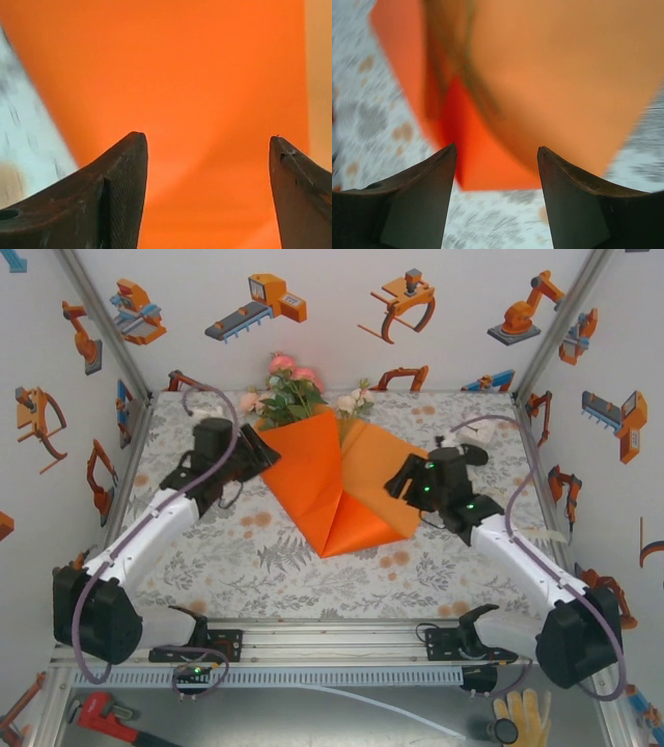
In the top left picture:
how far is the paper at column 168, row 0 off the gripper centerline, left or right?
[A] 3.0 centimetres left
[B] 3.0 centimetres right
A
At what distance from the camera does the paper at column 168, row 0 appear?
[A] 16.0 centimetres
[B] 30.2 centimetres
B
